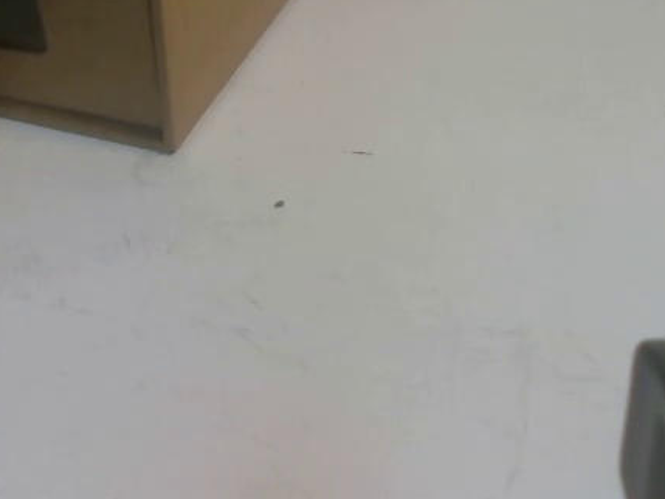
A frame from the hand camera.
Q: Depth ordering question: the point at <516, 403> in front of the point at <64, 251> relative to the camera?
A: yep
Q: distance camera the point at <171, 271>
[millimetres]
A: 327 mm
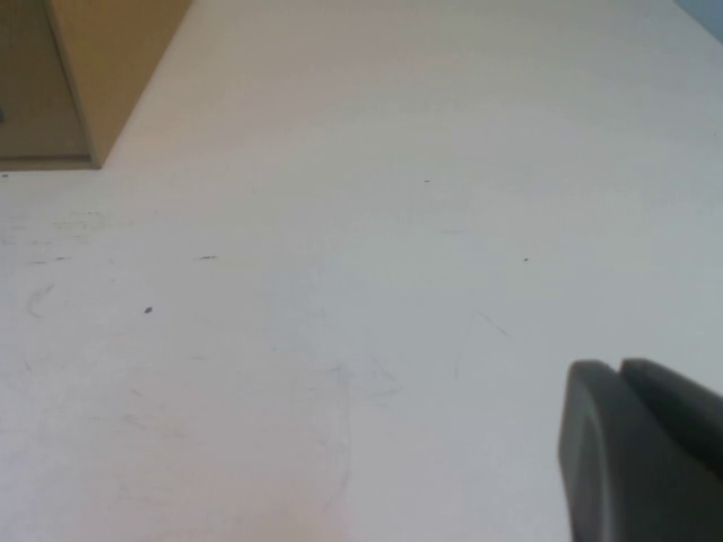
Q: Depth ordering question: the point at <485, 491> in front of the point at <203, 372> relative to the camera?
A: yep
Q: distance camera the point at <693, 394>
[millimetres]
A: 94 mm
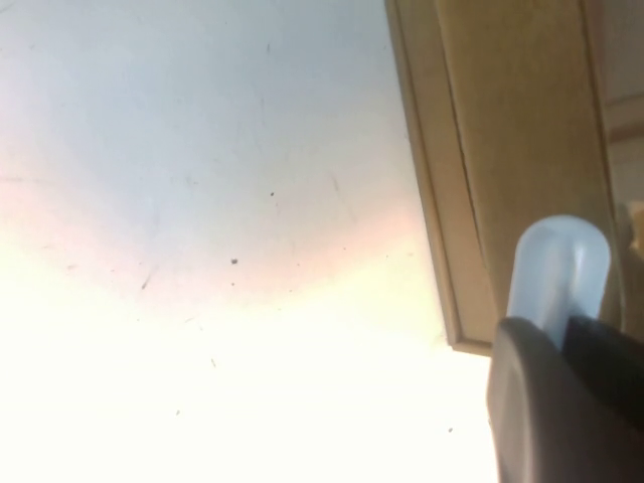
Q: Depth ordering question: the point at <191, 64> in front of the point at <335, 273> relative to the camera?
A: yep
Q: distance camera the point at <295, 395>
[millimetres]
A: 299 mm
